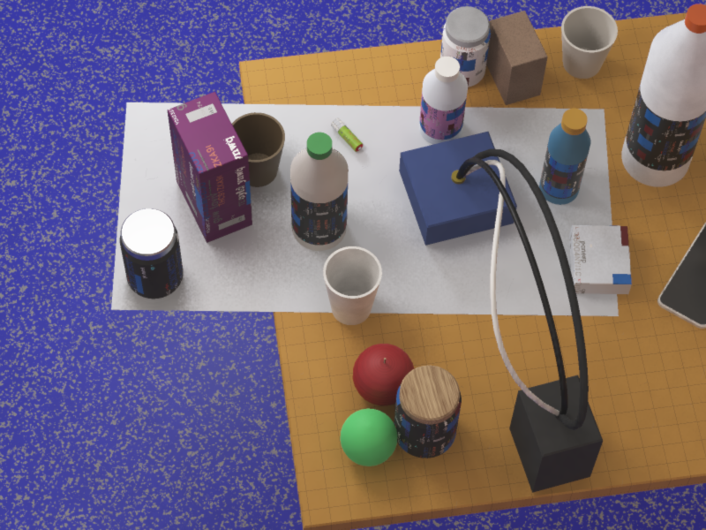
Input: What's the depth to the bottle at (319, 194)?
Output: About 2.17 metres.
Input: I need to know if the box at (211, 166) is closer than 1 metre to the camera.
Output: no
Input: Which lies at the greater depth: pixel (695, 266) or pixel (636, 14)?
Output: It would be pixel (636, 14).
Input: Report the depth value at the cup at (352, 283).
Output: The camera is 2.25 metres from the cup at (352, 283).
